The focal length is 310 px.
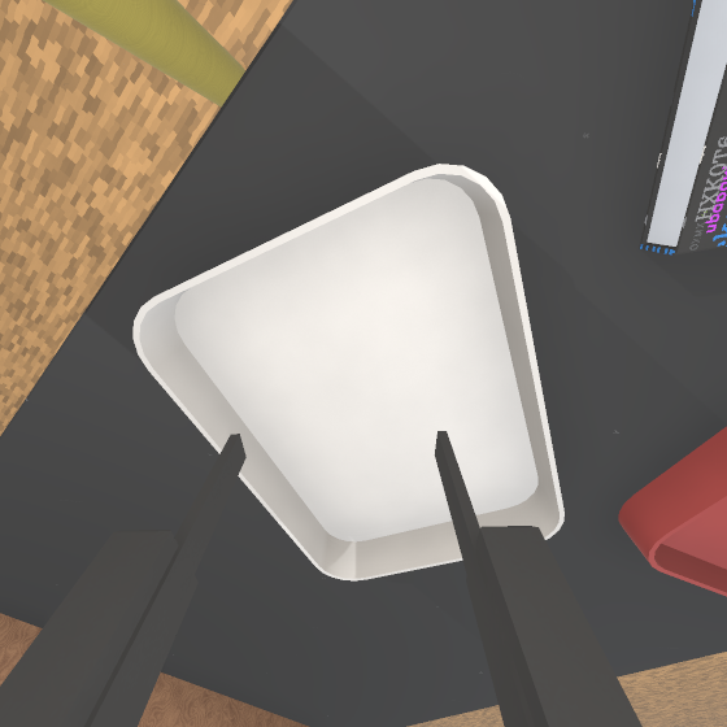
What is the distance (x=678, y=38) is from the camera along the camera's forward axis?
0.105 meters

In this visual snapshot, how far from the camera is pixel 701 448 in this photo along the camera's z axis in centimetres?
18.6

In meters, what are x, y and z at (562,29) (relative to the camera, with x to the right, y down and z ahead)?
(0.068, -0.114, 0.104)

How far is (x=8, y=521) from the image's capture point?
0.802ft

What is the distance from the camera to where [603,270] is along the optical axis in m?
0.141

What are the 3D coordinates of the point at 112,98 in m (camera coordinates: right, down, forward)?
(-0.554, -0.585, 0.677)

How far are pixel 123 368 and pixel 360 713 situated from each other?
0.567 m

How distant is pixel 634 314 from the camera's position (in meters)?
0.150

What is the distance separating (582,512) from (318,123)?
0.282 metres

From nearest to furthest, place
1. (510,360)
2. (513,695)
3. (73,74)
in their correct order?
(513,695) < (510,360) < (73,74)

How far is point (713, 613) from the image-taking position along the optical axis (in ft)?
0.912

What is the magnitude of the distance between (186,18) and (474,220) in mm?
606

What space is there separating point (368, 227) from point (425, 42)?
6.2 cm

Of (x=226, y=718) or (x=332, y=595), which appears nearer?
(x=332, y=595)

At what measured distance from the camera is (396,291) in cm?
14.5

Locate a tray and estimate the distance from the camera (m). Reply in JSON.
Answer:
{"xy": [370, 373], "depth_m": 0.167}

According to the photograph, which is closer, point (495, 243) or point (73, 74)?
point (495, 243)

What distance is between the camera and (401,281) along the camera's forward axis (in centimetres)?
14.3
